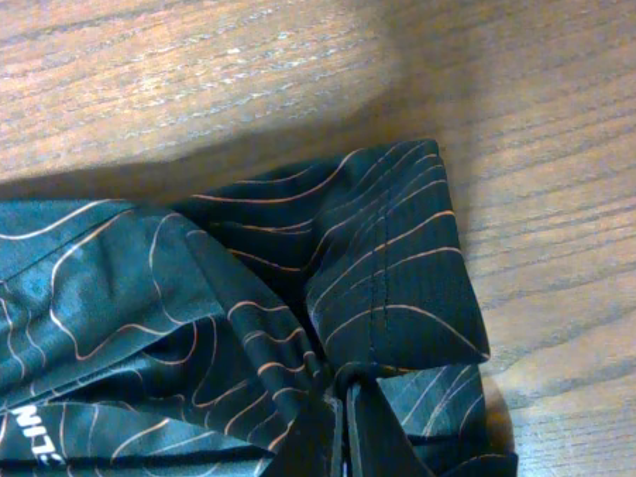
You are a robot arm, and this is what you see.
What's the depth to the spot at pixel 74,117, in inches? 7.3 in
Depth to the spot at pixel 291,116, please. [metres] 0.173 m
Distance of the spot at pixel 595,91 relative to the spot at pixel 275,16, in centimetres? 11.6 cm
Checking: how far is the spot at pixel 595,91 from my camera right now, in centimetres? 15.5 cm
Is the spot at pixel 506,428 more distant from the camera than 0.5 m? Nope
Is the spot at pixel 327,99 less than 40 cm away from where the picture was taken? Yep
